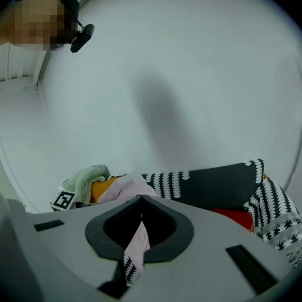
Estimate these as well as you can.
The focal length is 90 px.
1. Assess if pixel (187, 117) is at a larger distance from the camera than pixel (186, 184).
No.
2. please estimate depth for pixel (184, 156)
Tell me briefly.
Pixel (184, 156) is at a depth of 53 centimetres.
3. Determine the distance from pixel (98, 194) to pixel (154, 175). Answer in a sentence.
The real-world distance between pixel (98, 194) and pixel (154, 175) is approximately 53 centimetres.
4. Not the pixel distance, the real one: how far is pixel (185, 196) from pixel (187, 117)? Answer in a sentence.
A string stretched from pixel (185, 196) to pixel (187, 117) would measure 48 centimetres.
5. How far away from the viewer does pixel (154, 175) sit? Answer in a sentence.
From the look of it, pixel (154, 175) is 65 centimetres from the camera.
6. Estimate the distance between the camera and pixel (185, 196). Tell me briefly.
From the lens, pixel (185, 196) is about 54 centimetres away.
